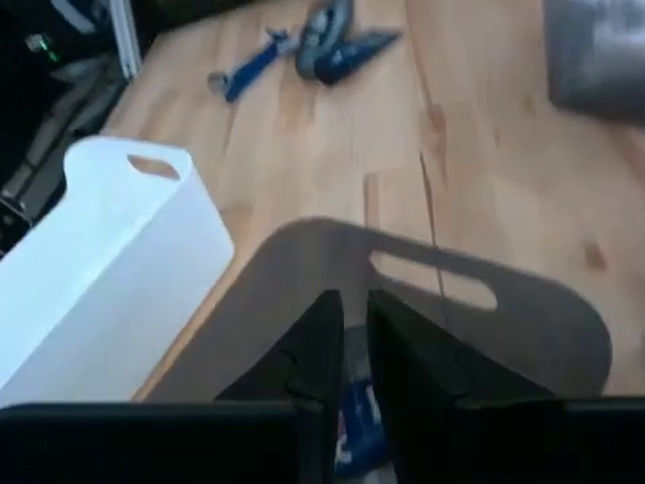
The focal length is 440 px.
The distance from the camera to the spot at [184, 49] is 612 mm.
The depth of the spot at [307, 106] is 418 mm.
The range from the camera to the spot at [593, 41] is 256 mm.
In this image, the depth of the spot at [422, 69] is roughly 399 mm.
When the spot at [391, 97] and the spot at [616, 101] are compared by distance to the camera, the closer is the spot at [616, 101].
